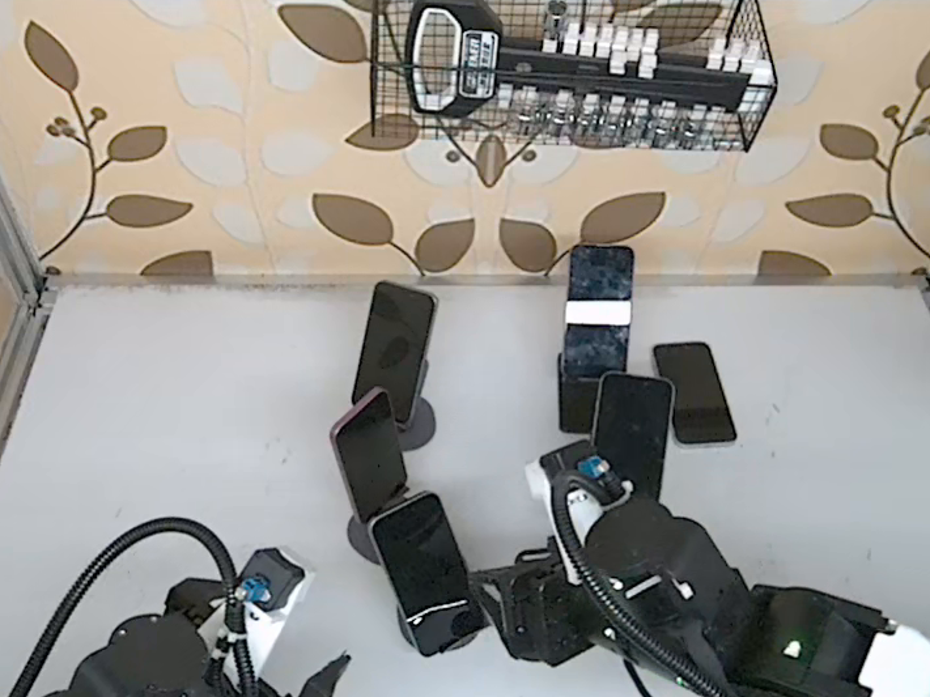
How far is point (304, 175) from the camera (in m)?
1.151
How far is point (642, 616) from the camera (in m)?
0.567
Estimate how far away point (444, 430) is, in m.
1.091
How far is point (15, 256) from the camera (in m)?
1.219
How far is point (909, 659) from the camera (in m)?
0.517
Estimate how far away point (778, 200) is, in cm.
117.3
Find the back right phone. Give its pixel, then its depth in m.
(601, 280), 1.030 m
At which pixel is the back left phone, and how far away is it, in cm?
(398, 327), 100.1 cm
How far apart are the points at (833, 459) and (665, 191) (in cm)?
37.1
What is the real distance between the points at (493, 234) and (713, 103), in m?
0.395
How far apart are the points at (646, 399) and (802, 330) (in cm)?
36.7
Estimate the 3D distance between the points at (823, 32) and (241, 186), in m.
0.664
